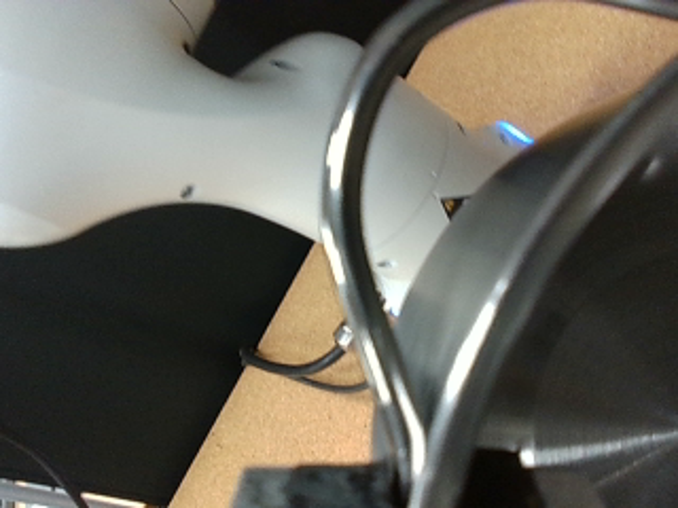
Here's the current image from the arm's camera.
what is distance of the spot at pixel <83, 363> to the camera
637 mm

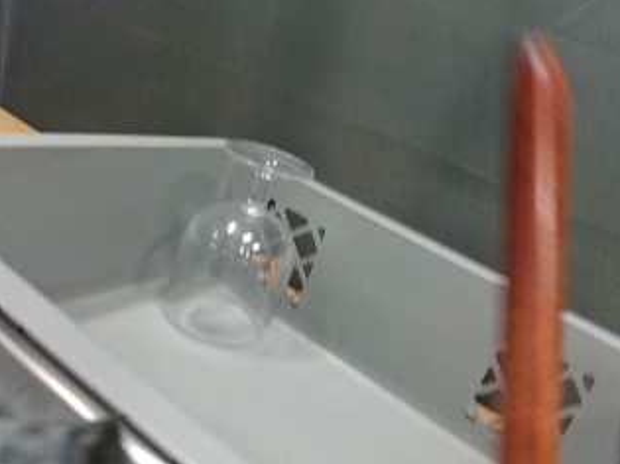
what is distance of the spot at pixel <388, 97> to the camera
590 mm

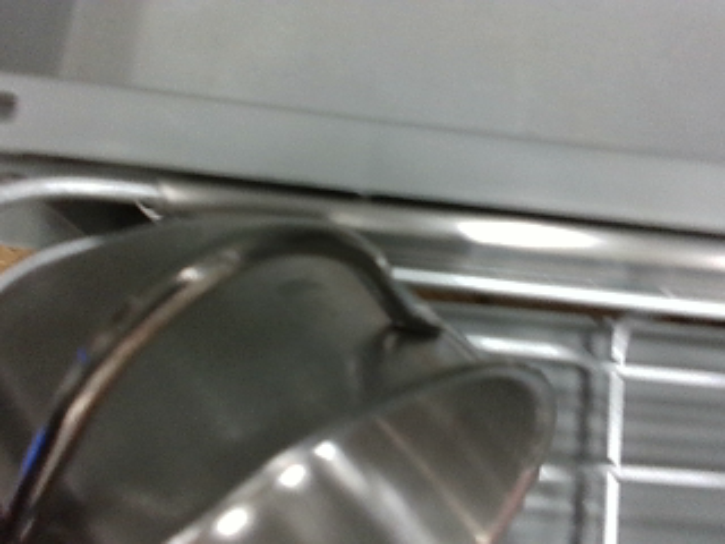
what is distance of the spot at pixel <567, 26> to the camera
276 mm

